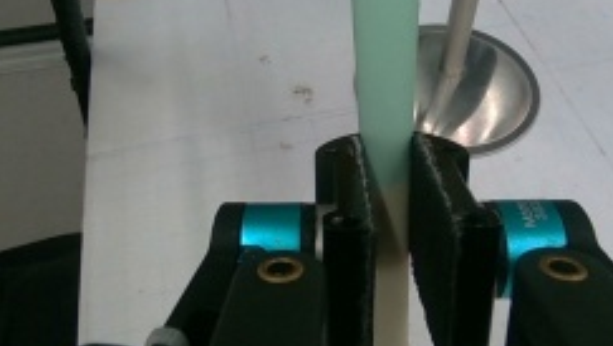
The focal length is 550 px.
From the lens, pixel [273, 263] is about 0.07 meters away.
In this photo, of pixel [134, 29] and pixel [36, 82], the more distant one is pixel [36, 82].
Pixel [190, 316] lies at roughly 0.07 meters from the camera.
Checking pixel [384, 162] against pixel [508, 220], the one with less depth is pixel [508, 220].
